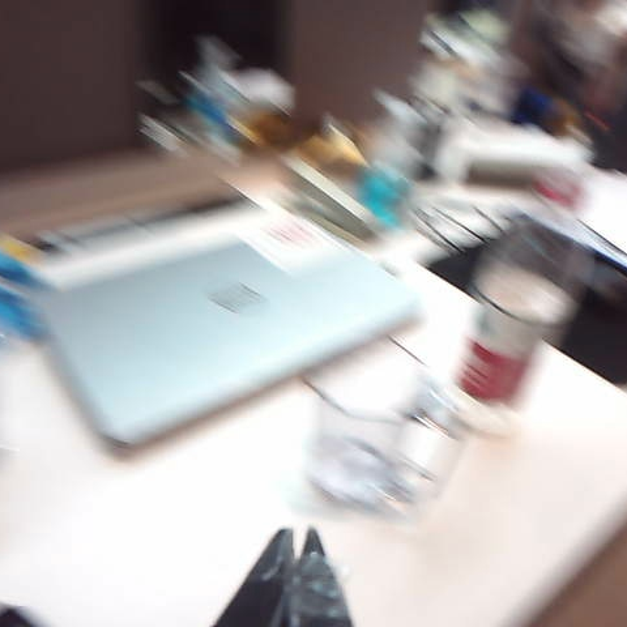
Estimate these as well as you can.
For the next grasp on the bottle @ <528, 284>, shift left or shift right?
right
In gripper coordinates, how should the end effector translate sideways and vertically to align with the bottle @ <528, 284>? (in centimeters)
right: 12.8 centimetres and down: 10.3 centimetres
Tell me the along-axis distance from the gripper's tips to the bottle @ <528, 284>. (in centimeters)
31.1 centimetres
